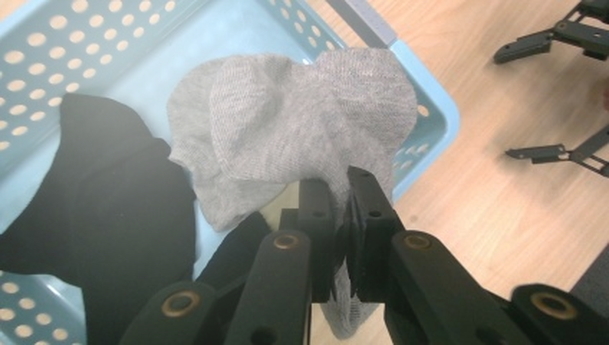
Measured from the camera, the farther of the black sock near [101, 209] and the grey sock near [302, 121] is the black sock.
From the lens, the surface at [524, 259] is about 274 millimetres away.
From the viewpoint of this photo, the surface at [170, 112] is 228 millimetres away.
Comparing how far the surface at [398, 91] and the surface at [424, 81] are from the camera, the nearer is the surface at [398, 91].
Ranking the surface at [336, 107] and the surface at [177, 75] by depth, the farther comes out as the surface at [177, 75].
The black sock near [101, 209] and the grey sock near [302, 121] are 189 millimetres apart.
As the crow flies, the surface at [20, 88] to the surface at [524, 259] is 403 millimetres.
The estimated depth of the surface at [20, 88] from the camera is 191 millimetres.
